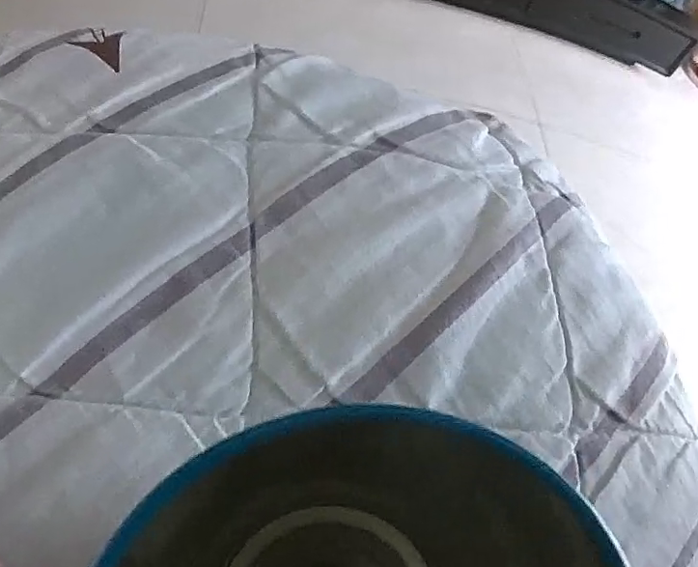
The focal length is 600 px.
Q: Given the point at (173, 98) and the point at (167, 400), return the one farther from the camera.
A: the point at (173, 98)
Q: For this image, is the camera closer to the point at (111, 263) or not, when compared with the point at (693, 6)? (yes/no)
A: yes
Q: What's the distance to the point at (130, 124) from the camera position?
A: about 0.200 metres
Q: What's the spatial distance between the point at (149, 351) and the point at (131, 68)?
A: about 0.119 metres
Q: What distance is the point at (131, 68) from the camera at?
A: about 0.213 metres
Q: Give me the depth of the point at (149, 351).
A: about 0.166 metres
